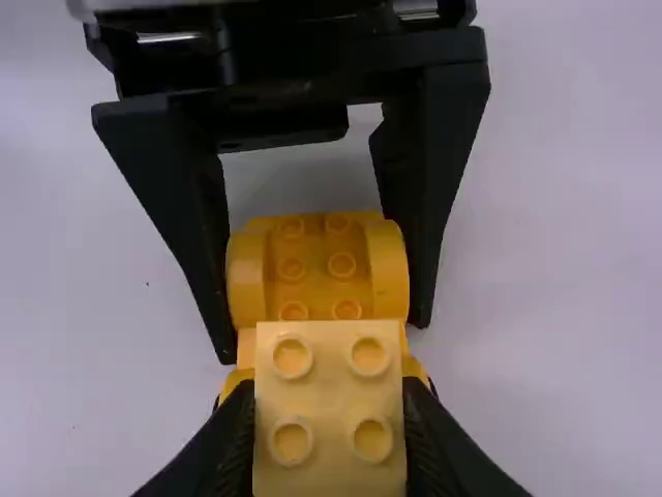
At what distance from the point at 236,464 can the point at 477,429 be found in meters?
0.086

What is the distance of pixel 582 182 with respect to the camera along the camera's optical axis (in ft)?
0.580

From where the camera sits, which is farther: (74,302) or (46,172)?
(46,172)

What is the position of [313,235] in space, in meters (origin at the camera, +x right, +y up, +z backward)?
(-0.006, 0.006, -0.130)

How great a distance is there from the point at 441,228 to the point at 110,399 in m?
0.120

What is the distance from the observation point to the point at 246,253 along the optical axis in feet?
0.394

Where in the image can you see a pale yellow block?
(331,409)

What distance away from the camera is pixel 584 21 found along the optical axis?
0.241 metres

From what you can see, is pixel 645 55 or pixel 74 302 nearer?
pixel 74 302

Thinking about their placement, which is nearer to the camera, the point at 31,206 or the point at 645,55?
the point at 31,206

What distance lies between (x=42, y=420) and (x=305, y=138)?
0.125m

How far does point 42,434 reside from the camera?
127 mm

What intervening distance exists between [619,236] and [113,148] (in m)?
0.182

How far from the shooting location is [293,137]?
0.443ft

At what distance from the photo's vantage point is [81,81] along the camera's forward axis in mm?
220

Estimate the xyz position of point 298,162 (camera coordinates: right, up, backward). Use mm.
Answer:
(-16, 42, -186)

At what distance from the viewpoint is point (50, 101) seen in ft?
0.693

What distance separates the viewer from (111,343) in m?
0.142
